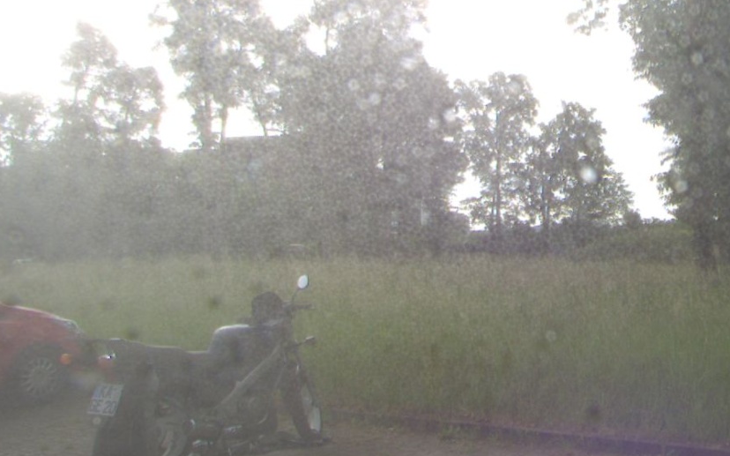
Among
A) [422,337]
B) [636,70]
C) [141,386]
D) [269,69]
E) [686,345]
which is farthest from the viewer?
[269,69]

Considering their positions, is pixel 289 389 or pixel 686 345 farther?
pixel 686 345

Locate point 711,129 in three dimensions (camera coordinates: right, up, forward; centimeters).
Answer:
(845, 235, 2022)

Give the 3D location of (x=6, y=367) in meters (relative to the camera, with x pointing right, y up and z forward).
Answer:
(-3.45, -1.33, 9.27)

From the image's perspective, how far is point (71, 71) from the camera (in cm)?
8034

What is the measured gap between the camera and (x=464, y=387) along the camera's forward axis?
7.61 meters

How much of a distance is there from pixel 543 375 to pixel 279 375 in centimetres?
240

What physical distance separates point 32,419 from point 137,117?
72.8m

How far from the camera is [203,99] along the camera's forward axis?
6123 centimetres

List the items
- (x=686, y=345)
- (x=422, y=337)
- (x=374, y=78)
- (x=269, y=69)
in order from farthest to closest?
(x=269, y=69), (x=374, y=78), (x=422, y=337), (x=686, y=345)

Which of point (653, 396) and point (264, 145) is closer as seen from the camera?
point (653, 396)

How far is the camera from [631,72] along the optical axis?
28091mm

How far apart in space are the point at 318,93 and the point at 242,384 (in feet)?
176

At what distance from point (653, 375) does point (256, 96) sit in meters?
56.3

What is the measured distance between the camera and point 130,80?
78172 mm

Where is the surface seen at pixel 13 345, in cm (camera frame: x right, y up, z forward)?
(-340, -113, 933)

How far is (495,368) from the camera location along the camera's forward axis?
7.52 metres

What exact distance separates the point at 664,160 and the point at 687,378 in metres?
23.4

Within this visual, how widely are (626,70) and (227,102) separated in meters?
32.2

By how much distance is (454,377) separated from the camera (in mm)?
7822

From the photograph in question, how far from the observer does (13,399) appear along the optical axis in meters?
9.40

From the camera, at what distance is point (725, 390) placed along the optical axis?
20.8ft

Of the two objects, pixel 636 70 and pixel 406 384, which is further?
pixel 636 70
